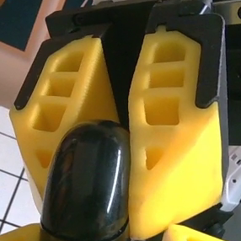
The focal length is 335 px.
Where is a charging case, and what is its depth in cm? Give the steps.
Position in the image: (85, 220)
Endpoints: (41, 216), (128, 216)
Apparent span = 128 - 41 = 87 px
Real span: about 1.9 cm
Distance = focal length * real span / apparent span = 335 * 1.9 / 87 = 7.3 cm
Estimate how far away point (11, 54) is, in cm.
73.2
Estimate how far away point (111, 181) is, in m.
0.07
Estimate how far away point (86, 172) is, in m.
0.07
